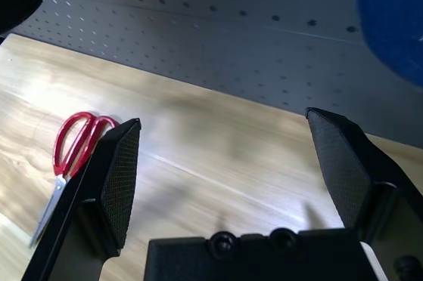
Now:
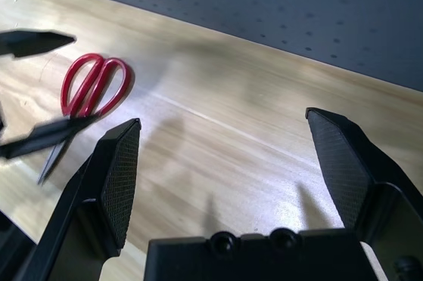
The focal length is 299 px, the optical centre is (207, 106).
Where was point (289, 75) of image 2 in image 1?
[269, 128]
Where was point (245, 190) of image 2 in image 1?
hidden
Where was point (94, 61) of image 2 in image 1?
[85, 119]
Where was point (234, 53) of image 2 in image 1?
[218, 108]
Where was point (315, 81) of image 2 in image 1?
[294, 133]
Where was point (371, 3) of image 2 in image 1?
[332, 70]
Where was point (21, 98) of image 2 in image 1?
[14, 158]
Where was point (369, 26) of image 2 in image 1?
[335, 87]
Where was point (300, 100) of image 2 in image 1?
[280, 152]
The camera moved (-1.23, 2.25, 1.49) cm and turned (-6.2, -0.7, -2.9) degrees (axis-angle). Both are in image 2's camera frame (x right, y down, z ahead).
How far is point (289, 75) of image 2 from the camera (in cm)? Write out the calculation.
Match in image 1: (269, 128)
Lens distortion: small
With the camera's turn undone = (269, 128) rotated by (6.2, 0.7, 2.9) degrees = (272, 99)
Parallax in y = 99 - 75 = 24 px
Pixels from centre = 99 - 106 = -7 px
Depth = (focal length * move down - pixels from centre * move ahead) / parallax = (299 * 2.25 - (-7) * 1.49) / 24 = (672.75 - (-10.43)) / 24 = 683.18 / 24 = 28.5 cm
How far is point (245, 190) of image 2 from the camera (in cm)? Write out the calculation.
Match in image 1: hidden, so can't triangulate
Depth: about 25.1 cm
